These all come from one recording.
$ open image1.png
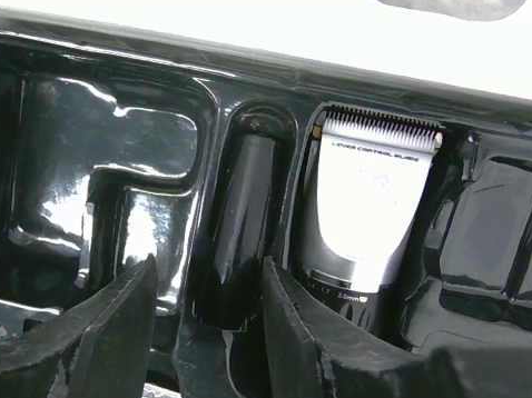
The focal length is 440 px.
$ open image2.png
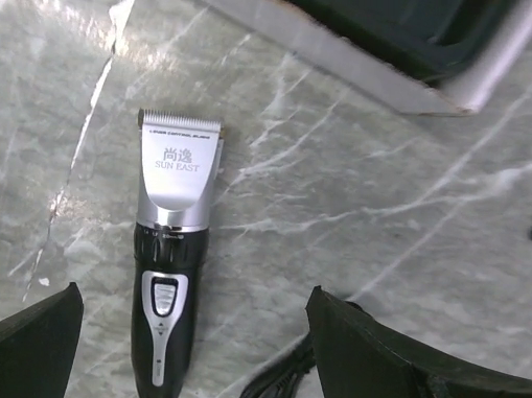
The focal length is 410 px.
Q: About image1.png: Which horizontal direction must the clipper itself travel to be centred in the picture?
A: left
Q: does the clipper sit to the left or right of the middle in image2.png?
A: left
